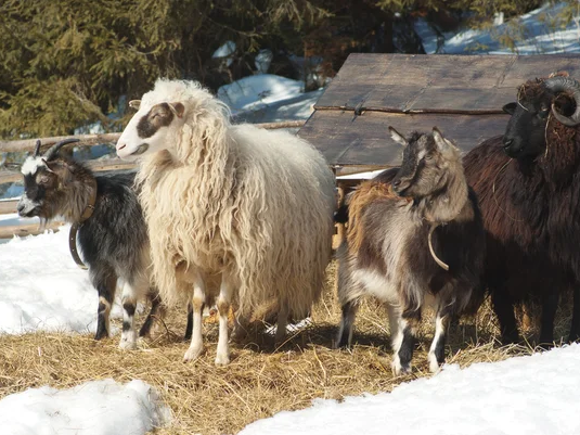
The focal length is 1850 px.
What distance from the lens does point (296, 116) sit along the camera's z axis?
36.9 metres

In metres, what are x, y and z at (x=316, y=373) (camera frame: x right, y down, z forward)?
(0.18, 1.09, 12.94)

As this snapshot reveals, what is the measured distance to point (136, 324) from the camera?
16.4 meters

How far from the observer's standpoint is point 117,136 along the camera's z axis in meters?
28.4

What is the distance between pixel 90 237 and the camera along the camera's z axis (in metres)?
15.1

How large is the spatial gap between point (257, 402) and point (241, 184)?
229 centimetres

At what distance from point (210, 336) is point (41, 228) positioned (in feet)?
6.00

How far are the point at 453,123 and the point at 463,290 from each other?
4.92 m

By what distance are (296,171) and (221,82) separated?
82.8ft

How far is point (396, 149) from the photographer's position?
17253 millimetres

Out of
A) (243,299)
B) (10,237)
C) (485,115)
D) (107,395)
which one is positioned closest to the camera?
(107,395)

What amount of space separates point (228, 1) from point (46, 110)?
13.8 ft

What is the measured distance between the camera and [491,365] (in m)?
12.2

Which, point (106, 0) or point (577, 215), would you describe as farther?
point (106, 0)

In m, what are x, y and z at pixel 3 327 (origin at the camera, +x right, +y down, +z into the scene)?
(-2.54, 0.97, 16.40)

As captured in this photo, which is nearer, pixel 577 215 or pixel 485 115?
pixel 577 215

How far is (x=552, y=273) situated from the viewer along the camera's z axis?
45.8 ft

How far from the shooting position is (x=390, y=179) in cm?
1430

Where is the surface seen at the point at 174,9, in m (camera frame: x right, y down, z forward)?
(-1.98, -3.56, 31.59)

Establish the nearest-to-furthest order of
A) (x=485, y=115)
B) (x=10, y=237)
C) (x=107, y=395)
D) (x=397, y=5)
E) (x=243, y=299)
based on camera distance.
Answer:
(x=107, y=395)
(x=243, y=299)
(x=485, y=115)
(x=10, y=237)
(x=397, y=5)

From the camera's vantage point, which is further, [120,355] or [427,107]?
[427,107]

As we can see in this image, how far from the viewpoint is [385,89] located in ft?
62.5

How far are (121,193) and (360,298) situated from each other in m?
2.41
